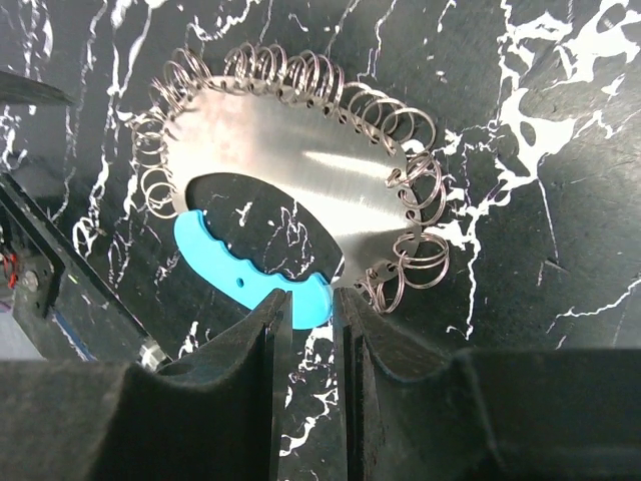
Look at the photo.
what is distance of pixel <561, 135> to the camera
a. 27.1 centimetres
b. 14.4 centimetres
b
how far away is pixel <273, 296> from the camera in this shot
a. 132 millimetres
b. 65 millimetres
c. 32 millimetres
a
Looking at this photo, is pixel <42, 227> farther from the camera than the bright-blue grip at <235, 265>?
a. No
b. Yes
b
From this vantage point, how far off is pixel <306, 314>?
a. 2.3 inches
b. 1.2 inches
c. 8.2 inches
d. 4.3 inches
c
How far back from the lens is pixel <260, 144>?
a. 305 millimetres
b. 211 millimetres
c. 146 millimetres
b
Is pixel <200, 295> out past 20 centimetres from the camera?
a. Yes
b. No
a
